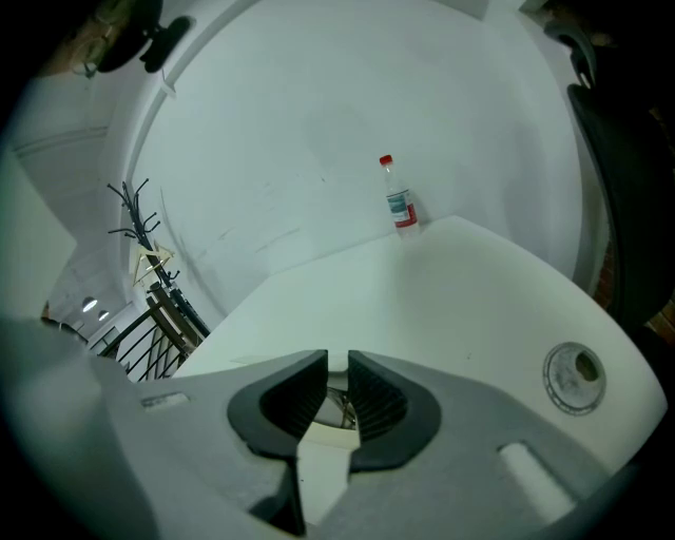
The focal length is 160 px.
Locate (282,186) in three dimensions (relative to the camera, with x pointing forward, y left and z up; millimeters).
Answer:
(549, 210, 314)

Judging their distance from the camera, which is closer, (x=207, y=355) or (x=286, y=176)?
(x=207, y=355)

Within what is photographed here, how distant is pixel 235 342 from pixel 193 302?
1.37 metres

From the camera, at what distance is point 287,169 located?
0.52 meters

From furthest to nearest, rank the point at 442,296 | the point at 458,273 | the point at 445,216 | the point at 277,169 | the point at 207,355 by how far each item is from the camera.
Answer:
the point at 277,169
the point at 445,216
the point at 207,355
the point at 458,273
the point at 442,296

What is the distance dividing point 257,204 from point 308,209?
235 mm

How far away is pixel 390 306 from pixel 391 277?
8.3cm

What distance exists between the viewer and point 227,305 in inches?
39.38

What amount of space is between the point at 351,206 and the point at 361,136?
23.3 centimetres

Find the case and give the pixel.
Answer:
(340,408)

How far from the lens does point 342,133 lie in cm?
42.6

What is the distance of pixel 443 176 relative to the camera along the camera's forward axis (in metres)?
0.41

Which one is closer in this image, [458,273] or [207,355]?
[458,273]

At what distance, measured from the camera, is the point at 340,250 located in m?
0.61

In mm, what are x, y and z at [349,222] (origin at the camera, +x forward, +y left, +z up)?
(556, -44, 167)

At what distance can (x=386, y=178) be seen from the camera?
38.7cm

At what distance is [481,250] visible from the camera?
249 millimetres

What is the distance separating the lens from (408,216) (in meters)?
0.40
